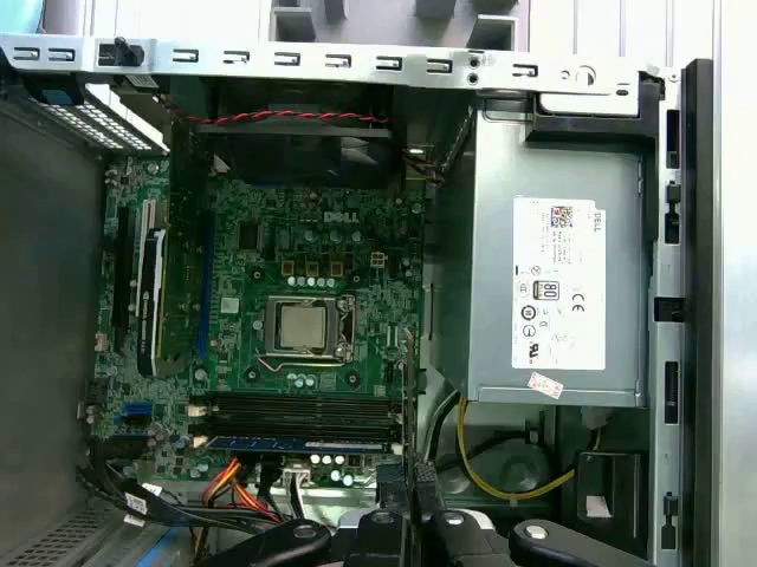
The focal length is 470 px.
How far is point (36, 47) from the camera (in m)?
0.198
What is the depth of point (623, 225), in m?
0.214
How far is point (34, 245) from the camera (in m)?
0.291
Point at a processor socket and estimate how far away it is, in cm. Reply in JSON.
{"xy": [305, 327], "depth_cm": 34.6}
